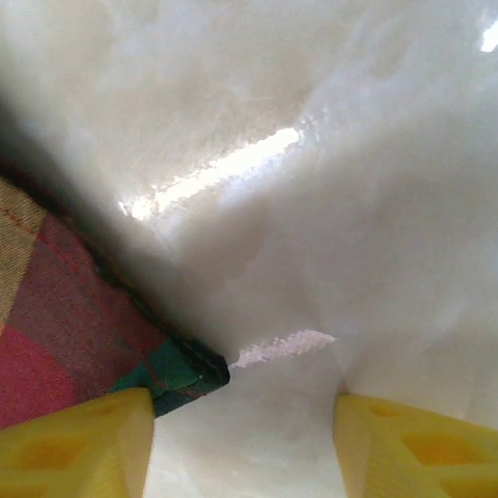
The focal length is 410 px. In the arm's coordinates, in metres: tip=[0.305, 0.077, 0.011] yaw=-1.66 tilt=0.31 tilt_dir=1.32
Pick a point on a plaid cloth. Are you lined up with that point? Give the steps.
Plaid cloth: pixel (22, 336)
Where the gripper would land: (250, 397)
Error right in the image: about -0.059 m
Error up in the image: about 0.009 m
Image right, in the arm's axes = (cos(yaw), sin(yaw)) = (cos(-1.66), sin(-1.66)) = (-0.089, -0.996)
Image up, in the arm's axes = (-sin(yaw), cos(yaw)) = (0.996, -0.089)
Move = error right * image right + error up * image up = -0.059 * (-0.089, -0.996) + 0.009 * (0.996, -0.089) = (0.014, 0.058) m
Goal = tip + move = (0.305, 0.077) + (0.014, 0.058) = (0.319, 0.135) m
Length of the move = sqrt(0.014^2 + 0.058^2) = 0.060 m
Lined up (within 0.02 m)? 0.060 >= 0.02, so no
